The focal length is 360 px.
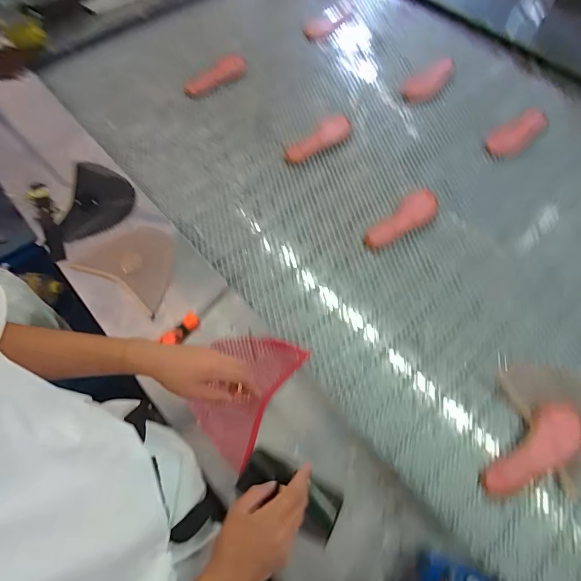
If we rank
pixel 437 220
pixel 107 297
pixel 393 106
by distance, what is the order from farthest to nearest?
1. pixel 393 106
2. pixel 437 220
3. pixel 107 297

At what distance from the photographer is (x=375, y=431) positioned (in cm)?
63.8

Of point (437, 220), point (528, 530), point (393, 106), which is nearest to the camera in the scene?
point (528, 530)

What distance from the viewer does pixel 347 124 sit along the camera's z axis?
1004 mm

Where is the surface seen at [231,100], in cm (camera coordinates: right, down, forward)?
(-16.9, -54.7, 103.4)

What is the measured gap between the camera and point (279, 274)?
79.7 centimetres

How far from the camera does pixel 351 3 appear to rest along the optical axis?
4.102 feet

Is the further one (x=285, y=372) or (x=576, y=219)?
(x=576, y=219)

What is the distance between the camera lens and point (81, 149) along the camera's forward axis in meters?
0.900

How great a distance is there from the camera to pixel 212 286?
75.1cm

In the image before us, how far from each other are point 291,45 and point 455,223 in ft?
2.660

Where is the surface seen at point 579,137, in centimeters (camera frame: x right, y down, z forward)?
(78.0, -41.2, 96.9)

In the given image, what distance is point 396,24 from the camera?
49.67 inches

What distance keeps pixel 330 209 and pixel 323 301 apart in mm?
239

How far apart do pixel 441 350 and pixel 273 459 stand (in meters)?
0.382

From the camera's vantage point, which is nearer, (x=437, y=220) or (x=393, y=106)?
(x=437, y=220)

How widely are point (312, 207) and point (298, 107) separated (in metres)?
0.344

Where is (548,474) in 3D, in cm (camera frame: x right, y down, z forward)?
(42.5, 30.3, 59.2)

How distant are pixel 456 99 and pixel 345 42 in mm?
432

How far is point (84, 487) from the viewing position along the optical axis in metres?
0.292

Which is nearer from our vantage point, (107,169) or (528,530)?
(528,530)

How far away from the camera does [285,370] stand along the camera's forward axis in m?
0.677

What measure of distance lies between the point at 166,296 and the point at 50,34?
0.998 m
